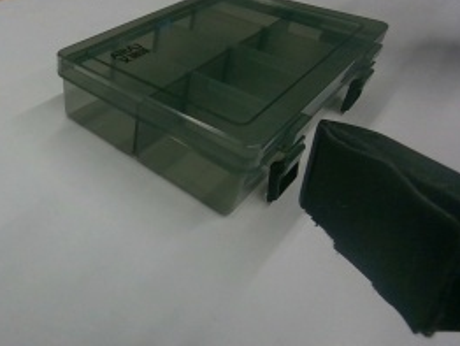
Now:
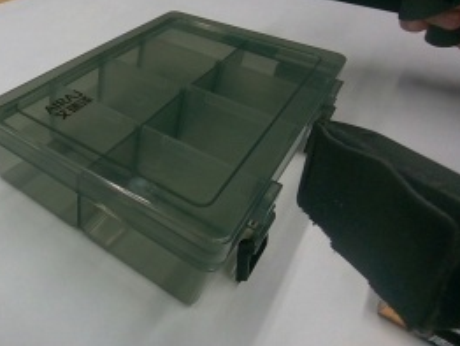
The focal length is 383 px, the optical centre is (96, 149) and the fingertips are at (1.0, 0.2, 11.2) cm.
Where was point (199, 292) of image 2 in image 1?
[234, 205]
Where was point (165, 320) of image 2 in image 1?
[203, 226]
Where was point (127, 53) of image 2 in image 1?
[181, 19]
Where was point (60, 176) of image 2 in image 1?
[122, 105]
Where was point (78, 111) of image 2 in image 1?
[137, 58]
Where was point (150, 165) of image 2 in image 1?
[198, 98]
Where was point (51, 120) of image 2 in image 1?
[116, 63]
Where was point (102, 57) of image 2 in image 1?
[159, 19]
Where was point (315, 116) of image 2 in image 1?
[351, 73]
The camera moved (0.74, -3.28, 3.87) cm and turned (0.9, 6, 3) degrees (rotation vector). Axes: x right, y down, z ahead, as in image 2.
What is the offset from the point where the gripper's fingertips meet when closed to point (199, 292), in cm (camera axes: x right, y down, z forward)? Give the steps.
Match in image 1: (234, 205)
Lens distortion: small
With the camera's turn undone = (234, 205) rotated by (-0.9, -6, -3) degrees = (193, 203)
Parallax in y = 203 - 292 = -89 px
Pixels from centre = 203 - 149 = 54 px
Depth = (focal length * move down - pixels from centre * move ahead) / parallax = (383 * (-3.28) - 54 * 3.87) / (-89) = (-1256.24 - 208.98) / (-89) = -1465.22 / (-89) = 16.5 cm
Right of the camera = (x - centre x) * depth / focal length = (199 - 96) * 16.5 / 383 = 4.4 cm
Down from the camera = (y - centre y) * depth / focal length = (292 - 149) * 16.5 / 383 = 6.2 cm
From the fingertips = (right, down, depth) - fingertips = (4.4, 6.2, 16.5) - (1.0, 0.2, 11.2) = (3.4, 6.0, 5.3) cm
Between the fingers? no
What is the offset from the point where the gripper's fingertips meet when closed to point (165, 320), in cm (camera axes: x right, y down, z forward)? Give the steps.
Match in image 1: (203, 226)
Lens distortion: small
With the camera's turn undone = (203, 226) rotated by (-0.9, -6, -3) degrees = (165, 226)
Parallax in y = 226 - 320 = -94 px
Pixels from centre = 226 - 149 = 77 px
Depth = (focal length * move down - pixels from centre * move ahead) / parallax = (383 * (-3.28) - 77 * 3.87) / (-94) = (-1256.24 - 297.99) / (-94) = -1554.23 / (-94) = 16.5 cm
Right of the camera = (x - centre x) * depth / focal length = (165 - 96) * 16.5 / 383 = 3.0 cm
Down from the camera = (y - centre y) * depth / focal length = (320 - 149) * 16.5 / 383 = 7.4 cm
From the fingertips = (right, down, depth) - fingertips = (3.0, 7.4, 16.5) - (1.0, 0.2, 11.2) = (2.0, 7.2, 5.3) cm
Between the fingers? no
